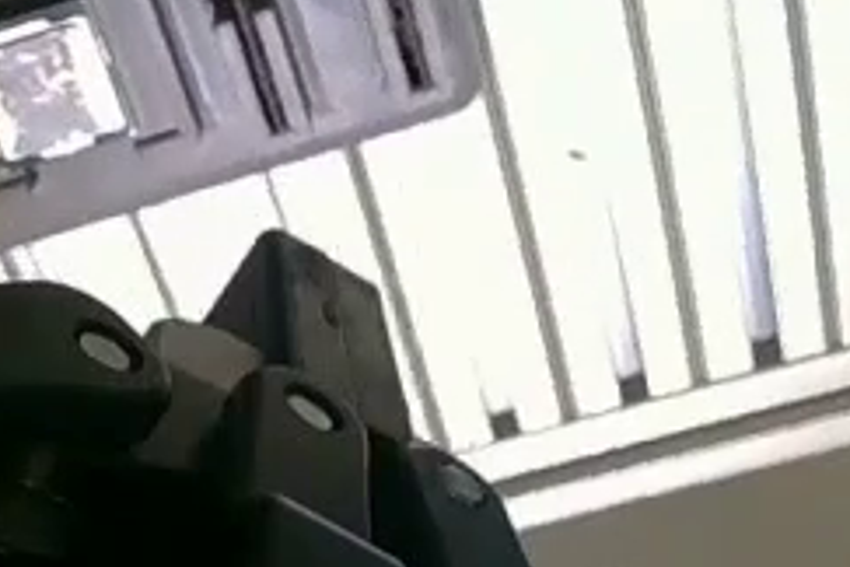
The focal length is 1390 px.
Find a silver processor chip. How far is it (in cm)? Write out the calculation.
Position in the image: (40, 78)
Endpoints: (21, 19), (66, 155)
Apparent span = sqrt((66 - 21)^2 + (155 - 19)^2) = 143 px
True span ≈ 3.5 cm
Depth = focal length * true span / apparent span = 1390 * 3.5 / 143 = 34.0 cm
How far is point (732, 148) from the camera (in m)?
0.375
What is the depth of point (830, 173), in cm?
37.8
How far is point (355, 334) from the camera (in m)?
0.143
